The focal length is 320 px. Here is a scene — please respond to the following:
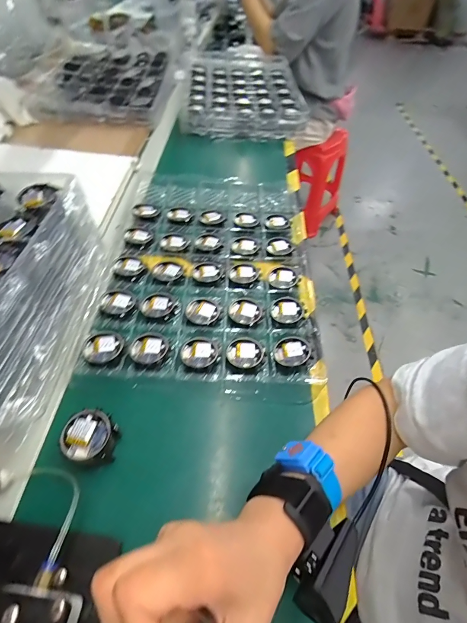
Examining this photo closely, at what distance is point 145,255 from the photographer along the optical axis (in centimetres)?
50.2

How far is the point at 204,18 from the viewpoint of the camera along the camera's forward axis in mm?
1462

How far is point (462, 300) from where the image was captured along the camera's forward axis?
1.463m

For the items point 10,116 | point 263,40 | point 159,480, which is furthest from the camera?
point 263,40

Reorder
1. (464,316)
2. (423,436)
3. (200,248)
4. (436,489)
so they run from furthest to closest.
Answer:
(464,316)
(200,248)
(436,489)
(423,436)

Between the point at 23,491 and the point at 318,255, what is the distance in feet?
5.031

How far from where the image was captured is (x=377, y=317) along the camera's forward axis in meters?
1.422

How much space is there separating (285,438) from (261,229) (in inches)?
13.44

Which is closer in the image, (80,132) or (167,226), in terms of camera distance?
(167,226)

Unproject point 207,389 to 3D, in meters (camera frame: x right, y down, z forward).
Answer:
(-0.030, 0.089, 0.370)

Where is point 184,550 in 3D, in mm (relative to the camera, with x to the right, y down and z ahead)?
(-26, 127, 170)

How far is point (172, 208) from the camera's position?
58.9 cm

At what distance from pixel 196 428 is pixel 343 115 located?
5.312 feet

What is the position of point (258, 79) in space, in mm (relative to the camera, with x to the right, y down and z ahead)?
(70, -655, 922)

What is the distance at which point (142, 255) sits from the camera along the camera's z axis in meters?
0.502

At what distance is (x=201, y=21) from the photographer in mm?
1461

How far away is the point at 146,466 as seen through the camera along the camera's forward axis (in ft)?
1.150

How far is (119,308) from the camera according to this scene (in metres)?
0.429

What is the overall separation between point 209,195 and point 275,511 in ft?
1.755

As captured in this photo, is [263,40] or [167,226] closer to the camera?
[167,226]

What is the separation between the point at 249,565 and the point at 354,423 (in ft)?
0.536

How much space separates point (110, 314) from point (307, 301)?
0.870ft

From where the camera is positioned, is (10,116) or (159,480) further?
(10,116)
